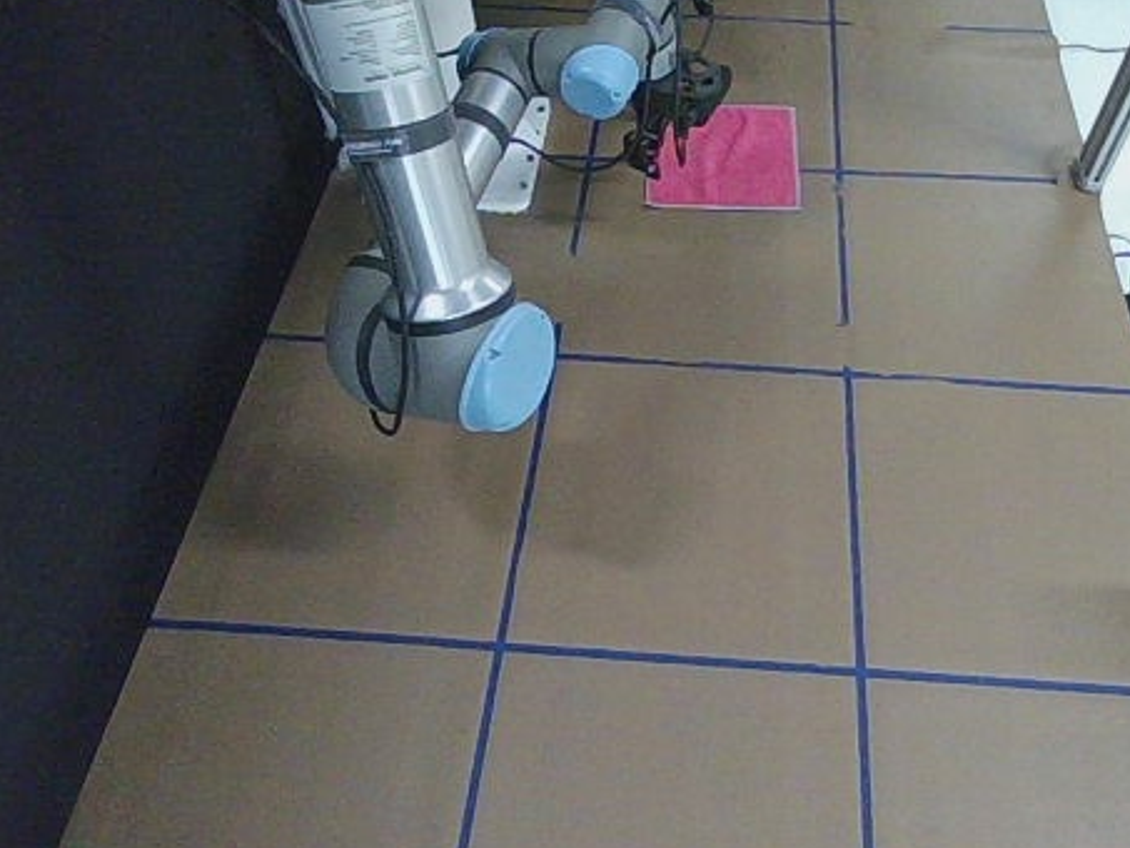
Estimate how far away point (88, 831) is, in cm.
91.5
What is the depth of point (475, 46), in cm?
104.5
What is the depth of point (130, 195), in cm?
106.7
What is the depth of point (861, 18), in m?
1.710
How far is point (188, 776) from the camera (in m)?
0.946
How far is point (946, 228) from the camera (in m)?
1.400
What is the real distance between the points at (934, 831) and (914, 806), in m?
0.028
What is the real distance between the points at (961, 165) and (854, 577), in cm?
75.2
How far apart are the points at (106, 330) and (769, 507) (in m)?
0.796
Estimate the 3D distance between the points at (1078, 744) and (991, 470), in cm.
33.3
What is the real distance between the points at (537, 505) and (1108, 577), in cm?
68.0
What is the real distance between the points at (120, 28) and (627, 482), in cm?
76.3
